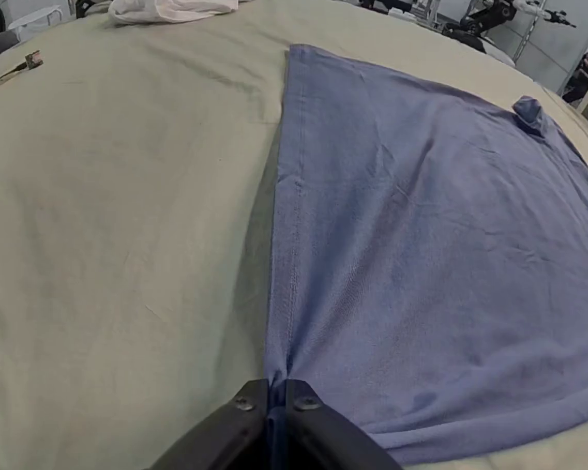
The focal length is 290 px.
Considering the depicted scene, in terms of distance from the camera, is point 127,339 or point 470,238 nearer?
point 127,339

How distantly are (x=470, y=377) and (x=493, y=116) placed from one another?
0.429 m

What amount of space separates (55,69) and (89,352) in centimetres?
47.2

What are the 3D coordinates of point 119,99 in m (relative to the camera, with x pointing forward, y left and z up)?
(0.263, 0.188, 0.153)

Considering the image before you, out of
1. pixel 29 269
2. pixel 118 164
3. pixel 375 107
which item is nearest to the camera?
pixel 29 269

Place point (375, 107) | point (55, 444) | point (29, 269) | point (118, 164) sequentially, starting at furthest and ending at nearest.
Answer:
point (375, 107), point (118, 164), point (29, 269), point (55, 444)

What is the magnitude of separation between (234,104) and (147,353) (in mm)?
240

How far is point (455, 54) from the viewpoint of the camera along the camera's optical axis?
61.8cm

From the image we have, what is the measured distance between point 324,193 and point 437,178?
0.120 meters

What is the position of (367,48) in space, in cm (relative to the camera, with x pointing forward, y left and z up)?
(45.6, -13.7, 33.9)

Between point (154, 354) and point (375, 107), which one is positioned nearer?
point (154, 354)

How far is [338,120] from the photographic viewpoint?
0.277 metres

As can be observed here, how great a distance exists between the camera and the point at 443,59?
0.537 m

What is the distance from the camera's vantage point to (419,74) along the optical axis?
0.423 m

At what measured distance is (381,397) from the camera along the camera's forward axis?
0.138 meters

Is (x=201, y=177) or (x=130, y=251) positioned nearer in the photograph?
(x=130, y=251)

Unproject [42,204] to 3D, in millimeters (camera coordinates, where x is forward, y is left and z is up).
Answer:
(175, 198, 28)

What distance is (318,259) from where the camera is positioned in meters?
0.179

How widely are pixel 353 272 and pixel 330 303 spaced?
0.026 meters

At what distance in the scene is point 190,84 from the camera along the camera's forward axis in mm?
291

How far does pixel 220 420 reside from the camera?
0.074 metres

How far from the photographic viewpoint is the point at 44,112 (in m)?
0.246

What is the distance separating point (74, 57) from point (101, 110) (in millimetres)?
255
